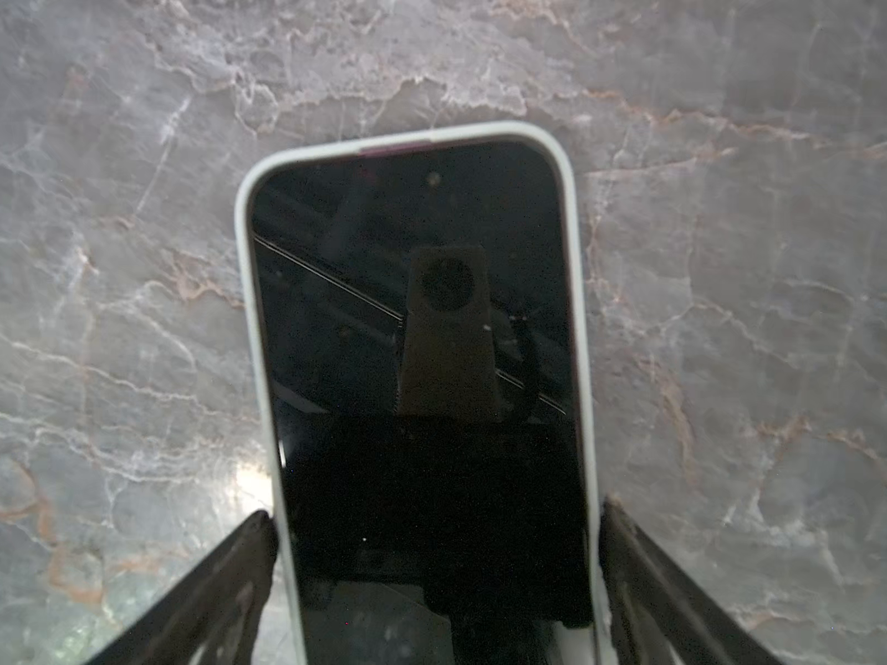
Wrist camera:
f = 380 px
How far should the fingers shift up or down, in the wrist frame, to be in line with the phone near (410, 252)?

In the tool frame, the up-or-down offset from the tool line to the phone near (410, 252) is 2.3 in up.

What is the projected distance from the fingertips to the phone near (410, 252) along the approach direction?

Measured along the approach axis, the fingertips are short of the phone near (410, 252) by 1.1 in.

